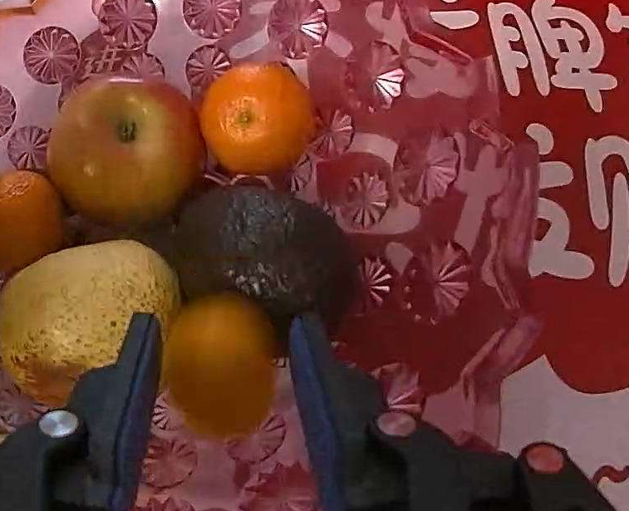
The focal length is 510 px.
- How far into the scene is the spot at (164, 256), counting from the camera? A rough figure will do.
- The depth is 17 cm.
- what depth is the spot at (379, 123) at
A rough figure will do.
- About 19 cm from the camera.
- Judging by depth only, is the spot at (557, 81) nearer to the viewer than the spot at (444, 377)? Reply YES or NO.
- NO
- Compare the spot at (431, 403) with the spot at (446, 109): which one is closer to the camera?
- That's the spot at (431, 403).
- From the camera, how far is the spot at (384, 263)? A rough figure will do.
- 18 cm from the camera.
